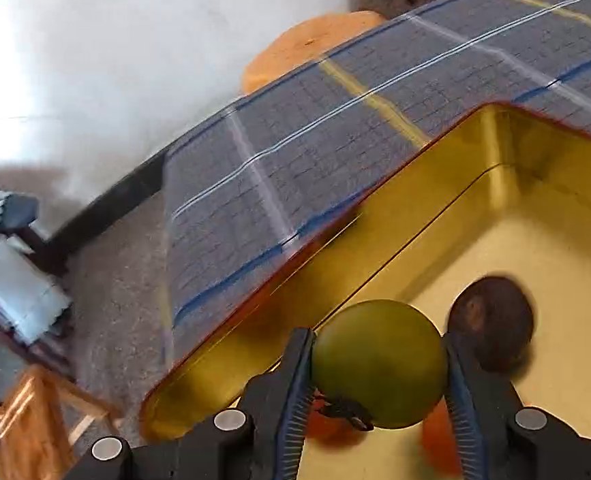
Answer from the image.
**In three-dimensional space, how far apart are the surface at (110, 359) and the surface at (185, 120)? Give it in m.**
Around 0.93 m.

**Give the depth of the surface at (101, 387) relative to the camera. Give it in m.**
Around 1.19 m.

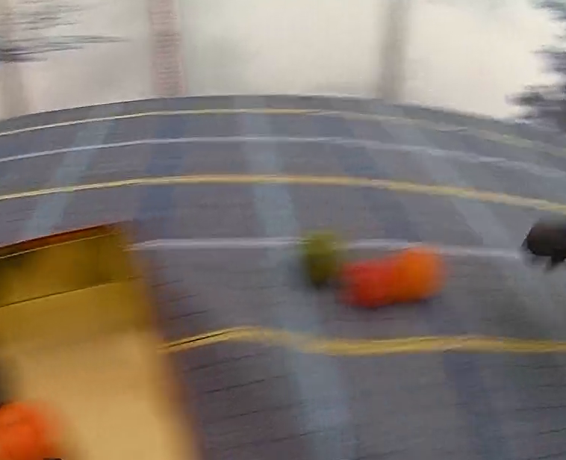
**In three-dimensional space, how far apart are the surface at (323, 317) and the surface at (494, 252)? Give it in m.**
Around 0.20 m.

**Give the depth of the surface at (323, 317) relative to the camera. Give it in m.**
Around 0.29 m.

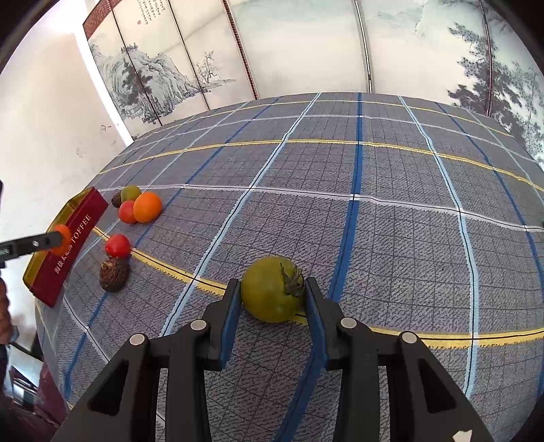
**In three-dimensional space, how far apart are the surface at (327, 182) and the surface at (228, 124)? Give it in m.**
Around 0.31 m.

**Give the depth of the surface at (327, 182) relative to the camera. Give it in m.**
Around 0.20 m.

